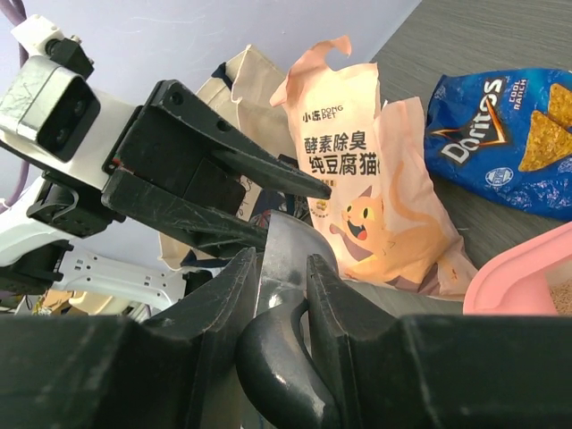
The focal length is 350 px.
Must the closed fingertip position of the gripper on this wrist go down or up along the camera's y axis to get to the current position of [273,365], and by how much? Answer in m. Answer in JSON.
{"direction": "down", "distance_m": 0.018}

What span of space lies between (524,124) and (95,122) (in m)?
0.46

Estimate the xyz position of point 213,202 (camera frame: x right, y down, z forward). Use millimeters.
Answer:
(-54, -9, 256)

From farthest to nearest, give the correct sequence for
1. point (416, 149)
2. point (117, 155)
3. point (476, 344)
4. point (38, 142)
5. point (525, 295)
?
point (416, 149) → point (525, 295) → point (117, 155) → point (38, 142) → point (476, 344)

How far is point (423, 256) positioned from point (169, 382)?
0.39 metres

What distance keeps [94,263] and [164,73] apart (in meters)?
0.38

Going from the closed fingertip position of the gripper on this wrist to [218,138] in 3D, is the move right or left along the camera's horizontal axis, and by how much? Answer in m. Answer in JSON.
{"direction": "left", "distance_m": 0.041}

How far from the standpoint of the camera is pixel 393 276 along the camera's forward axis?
1.366 ft

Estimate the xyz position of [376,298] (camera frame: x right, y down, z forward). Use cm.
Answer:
(13.0, 12.2, 50.9)

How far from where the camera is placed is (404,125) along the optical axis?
0.38 m

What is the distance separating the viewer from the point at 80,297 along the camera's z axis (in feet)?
3.45

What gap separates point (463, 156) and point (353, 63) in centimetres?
43.2

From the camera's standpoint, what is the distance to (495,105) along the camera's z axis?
17.92 inches

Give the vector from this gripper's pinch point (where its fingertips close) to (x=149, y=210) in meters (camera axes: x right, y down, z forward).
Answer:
(-0.078, -0.020, 0.056)

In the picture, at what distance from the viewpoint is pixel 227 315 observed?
80mm

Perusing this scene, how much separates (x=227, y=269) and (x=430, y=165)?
0.43 meters

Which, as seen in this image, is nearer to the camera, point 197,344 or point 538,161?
point 197,344

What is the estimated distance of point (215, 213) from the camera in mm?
216

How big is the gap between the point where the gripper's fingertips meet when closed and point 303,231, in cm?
2.9

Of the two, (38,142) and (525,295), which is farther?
(525,295)

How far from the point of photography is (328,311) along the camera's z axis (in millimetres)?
83

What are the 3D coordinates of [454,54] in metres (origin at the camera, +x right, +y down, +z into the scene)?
(0.280, -0.267, 0.582)

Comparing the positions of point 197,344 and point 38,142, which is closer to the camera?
point 197,344

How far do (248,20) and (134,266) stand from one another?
1.650 ft

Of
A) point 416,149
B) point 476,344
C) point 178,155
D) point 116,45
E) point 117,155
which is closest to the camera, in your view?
point 476,344

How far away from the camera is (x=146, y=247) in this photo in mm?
921

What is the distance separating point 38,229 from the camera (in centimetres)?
36.9
